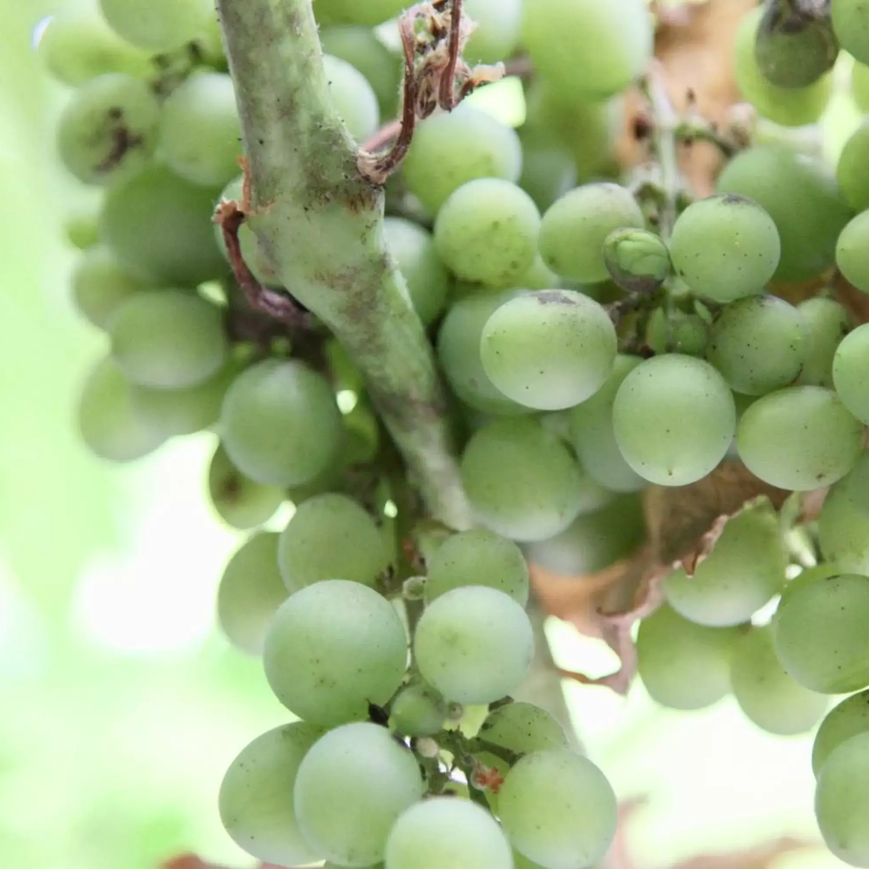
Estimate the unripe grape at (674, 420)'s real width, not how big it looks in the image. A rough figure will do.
Approximately 13 millimeters.
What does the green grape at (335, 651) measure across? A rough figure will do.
Probably around 15 millimeters.
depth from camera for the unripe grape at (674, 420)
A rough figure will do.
It's 182 millimeters away.
